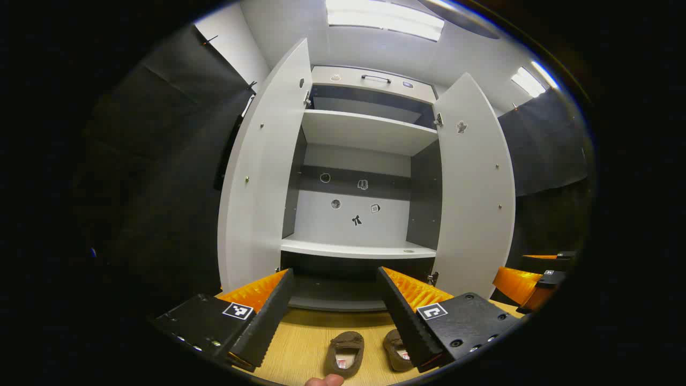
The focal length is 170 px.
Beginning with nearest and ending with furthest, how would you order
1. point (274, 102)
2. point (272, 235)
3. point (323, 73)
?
point (274, 102) < point (272, 235) < point (323, 73)

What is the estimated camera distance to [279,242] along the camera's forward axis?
0.439m

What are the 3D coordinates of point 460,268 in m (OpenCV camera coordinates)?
(0.317, 0.227, 0.337)

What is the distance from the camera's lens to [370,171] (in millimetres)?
767

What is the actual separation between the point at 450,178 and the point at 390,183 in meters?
0.326

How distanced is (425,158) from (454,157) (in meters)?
0.205

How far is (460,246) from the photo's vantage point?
14.41 inches

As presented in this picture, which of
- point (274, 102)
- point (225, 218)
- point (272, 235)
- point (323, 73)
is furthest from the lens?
point (323, 73)

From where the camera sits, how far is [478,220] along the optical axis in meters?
0.325

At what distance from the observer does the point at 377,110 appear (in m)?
0.728

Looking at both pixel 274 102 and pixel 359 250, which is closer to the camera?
pixel 274 102

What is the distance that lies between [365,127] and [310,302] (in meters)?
0.698

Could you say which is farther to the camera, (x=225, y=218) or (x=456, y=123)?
(x=456, y=123)

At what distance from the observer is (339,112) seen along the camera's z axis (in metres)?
0.539

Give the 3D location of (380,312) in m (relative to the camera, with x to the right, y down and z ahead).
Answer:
(0.146, 0.515, 0.495)

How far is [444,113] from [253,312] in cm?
73.2

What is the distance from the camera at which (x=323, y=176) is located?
75.7 centimetres

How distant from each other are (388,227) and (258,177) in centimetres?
63.2

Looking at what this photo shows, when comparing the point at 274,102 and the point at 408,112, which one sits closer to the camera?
the point at 274,102

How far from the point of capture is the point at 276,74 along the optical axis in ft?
0.757

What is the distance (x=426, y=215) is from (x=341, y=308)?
472 mm

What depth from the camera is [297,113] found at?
0.463 m

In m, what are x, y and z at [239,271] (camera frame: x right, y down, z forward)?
(-0.160, 0.135, 0.206)
